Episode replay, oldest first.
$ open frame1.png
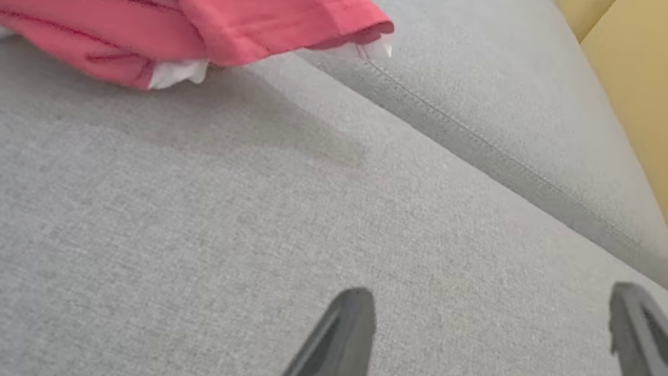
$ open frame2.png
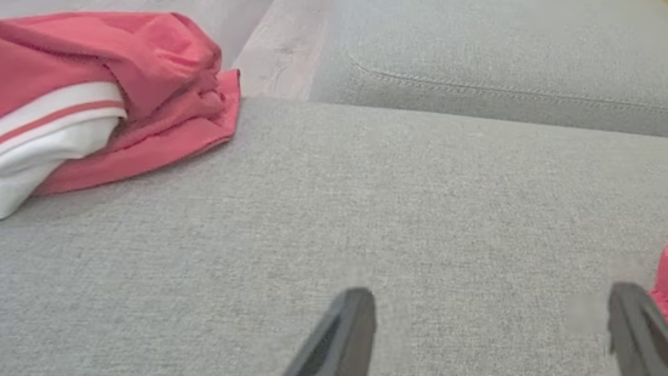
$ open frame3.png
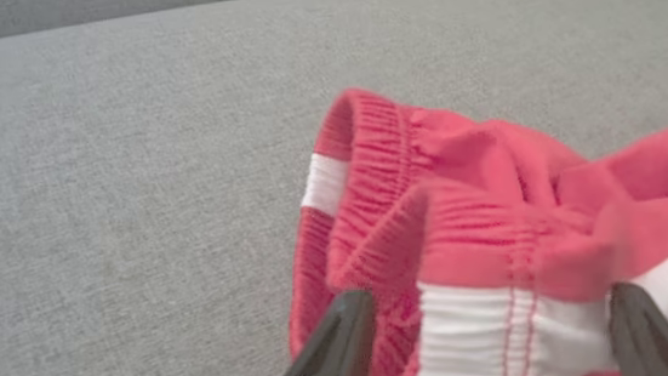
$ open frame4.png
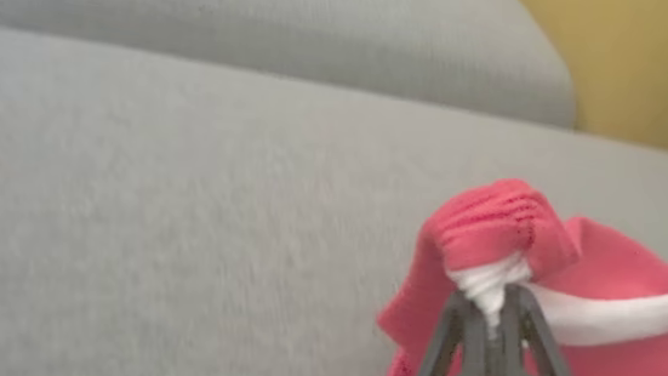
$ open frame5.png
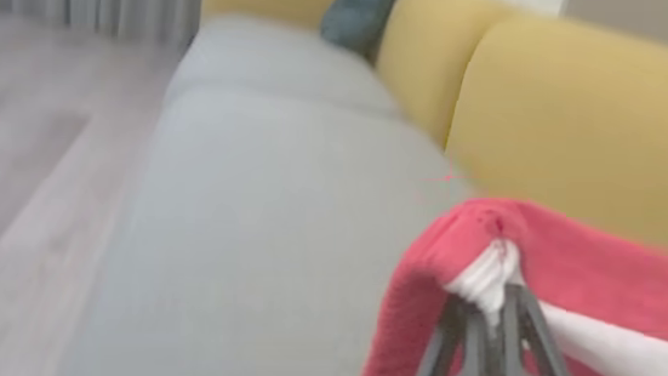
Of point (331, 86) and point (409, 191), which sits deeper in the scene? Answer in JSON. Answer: {"answer": "point (331, 86)"}
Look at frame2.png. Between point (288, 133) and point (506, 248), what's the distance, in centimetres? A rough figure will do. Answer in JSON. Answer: {"answer_cm": 17}
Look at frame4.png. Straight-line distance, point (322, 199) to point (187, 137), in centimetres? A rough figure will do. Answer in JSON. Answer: {"answer_cm": 7}
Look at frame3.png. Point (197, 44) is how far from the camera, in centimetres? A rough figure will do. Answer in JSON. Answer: {"answer_cm": 31}
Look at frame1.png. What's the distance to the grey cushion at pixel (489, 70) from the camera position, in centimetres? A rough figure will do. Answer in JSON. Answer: {"answer_cm": 72}
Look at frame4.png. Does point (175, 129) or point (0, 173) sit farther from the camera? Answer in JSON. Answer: {"answer": "point (175, 129)"}
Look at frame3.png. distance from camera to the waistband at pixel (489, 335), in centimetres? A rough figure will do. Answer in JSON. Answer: {"answer_cm": 9}
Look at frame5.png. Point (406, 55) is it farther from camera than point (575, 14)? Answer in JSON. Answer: {"answer": true}
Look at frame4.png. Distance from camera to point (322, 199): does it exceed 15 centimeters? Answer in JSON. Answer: {"answer": true}
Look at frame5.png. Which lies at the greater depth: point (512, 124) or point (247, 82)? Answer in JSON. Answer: {"answer": "point (247, 82)"}
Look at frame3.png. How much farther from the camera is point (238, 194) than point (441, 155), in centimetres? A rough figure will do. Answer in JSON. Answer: {"answer_cm": 5}
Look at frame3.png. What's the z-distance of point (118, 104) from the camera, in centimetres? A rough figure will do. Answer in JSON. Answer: {"answer_cm": 27}
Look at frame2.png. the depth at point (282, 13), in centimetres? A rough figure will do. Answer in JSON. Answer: {"answer_cm": 187}
